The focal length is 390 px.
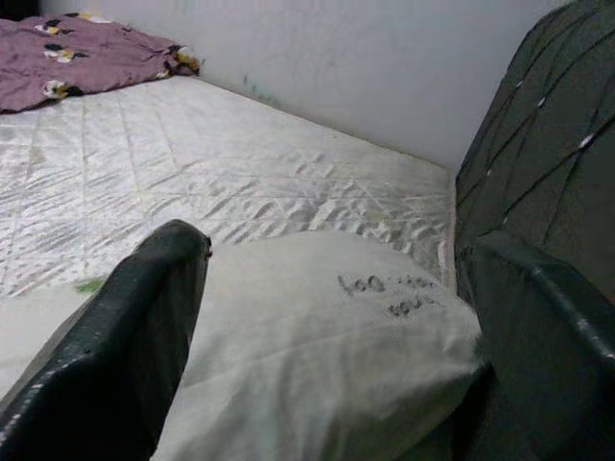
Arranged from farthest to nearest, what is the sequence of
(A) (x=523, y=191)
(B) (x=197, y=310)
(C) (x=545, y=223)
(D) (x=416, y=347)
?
1. (A) (x=523, y=191)
2. (C) (x=545, y=223)
3. (D) (x=416, y=347)
4. (B) (x=197, y=310)

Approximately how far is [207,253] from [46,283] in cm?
56.5

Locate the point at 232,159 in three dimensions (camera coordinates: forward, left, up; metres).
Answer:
(0.998, 0.190, 0.174)

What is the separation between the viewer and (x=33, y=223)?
643 mm

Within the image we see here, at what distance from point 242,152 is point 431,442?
0.813 meters

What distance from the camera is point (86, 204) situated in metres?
0.715

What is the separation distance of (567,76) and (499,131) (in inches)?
12.01

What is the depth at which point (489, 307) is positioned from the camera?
91mm

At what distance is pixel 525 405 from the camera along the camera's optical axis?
0.078 meters

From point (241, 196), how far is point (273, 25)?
0.781 m

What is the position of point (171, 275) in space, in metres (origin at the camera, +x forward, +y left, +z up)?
(0.074, 0.025, -0.009)

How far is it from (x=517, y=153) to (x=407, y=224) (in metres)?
0.295

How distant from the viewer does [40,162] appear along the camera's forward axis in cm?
79.1

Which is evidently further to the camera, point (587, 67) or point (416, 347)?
point (587, 67)

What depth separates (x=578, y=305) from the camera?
0.066 meters

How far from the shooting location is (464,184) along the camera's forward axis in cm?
106.9

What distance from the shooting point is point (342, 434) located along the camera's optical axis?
1.084ft

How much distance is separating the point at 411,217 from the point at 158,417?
93.9cm

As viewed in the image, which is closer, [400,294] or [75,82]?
[400,294]

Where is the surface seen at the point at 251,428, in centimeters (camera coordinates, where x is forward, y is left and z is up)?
(29.6, 4.2, -15.0)

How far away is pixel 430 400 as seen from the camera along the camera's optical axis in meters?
0.400

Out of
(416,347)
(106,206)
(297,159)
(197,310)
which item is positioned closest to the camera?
(197,310)

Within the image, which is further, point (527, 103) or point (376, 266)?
point (527, 103)
